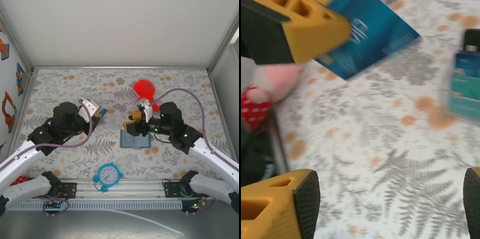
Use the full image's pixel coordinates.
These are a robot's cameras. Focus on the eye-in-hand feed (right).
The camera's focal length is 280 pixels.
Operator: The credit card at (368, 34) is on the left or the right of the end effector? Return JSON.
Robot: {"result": "left"}
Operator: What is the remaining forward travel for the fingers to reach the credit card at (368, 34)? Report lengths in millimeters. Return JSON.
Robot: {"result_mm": 99}
